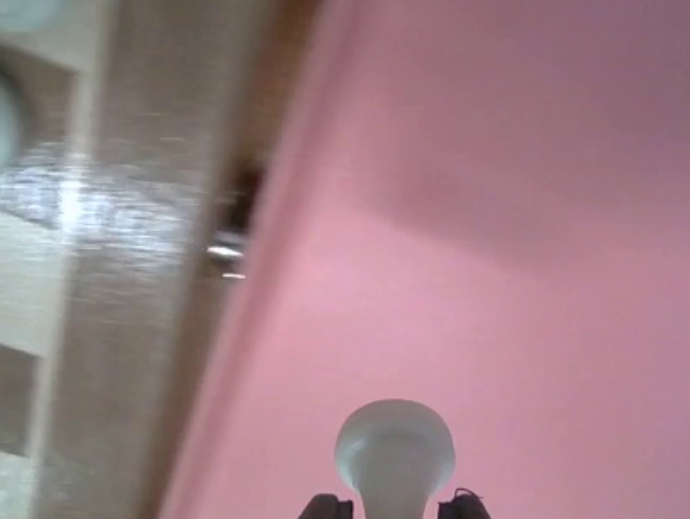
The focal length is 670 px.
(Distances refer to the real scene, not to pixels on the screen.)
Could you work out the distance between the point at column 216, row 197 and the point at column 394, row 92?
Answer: 4.0 centimeters
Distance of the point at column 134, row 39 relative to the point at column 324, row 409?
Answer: 9.6 centimeters
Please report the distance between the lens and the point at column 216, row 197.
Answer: 12.3 centimeters
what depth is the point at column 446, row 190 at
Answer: 13.7 centimeters
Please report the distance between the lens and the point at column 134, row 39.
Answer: 11.1 centimeters
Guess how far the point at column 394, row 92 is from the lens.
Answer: 13.0 centimeters
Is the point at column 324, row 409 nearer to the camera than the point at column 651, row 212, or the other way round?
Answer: the point at column 651, row 212
